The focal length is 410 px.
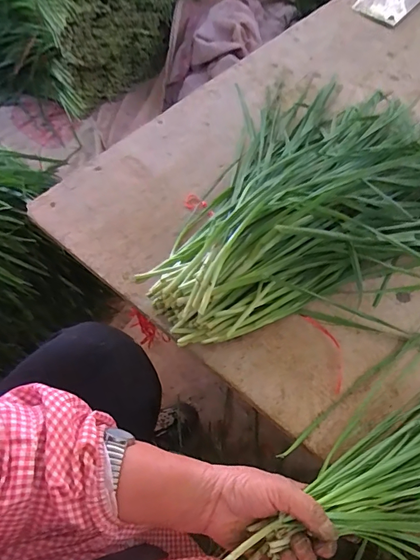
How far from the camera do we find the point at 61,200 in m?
0.552

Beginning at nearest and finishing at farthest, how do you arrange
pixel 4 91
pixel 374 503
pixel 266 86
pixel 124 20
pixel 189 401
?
pixel 374 503, pixel 266 86, pixel 189 401, pixel 124 20, pixel 4 91

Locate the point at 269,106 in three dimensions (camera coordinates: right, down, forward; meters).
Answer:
(0.088, -0.232, 0.662)

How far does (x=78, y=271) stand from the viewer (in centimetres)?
83.4

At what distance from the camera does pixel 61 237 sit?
523 millimetres

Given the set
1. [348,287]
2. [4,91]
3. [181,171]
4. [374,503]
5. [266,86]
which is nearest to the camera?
[374,503]

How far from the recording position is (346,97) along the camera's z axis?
2.263 ft

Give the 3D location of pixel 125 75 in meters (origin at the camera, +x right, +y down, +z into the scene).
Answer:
(-0.220, -0.504, 1.257)

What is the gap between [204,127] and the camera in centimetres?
64.6

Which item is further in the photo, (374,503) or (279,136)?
(279,136)

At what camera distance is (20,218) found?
2.431ft

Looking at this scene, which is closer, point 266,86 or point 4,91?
point 266,86

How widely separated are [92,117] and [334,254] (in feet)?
3.251

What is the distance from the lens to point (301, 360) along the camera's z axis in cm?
43.3

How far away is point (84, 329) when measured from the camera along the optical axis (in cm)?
38.6

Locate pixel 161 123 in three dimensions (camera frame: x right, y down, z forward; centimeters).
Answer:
(-6.5, -19.9, 63.7)

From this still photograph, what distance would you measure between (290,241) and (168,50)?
1.066 m

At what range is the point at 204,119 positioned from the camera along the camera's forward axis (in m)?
0.655

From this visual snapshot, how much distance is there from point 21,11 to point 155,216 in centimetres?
85.1

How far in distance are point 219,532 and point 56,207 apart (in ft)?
1.400

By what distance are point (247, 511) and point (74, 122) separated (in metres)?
1.165

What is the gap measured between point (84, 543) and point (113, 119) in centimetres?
116.5

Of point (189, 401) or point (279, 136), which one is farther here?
point (189, 401)
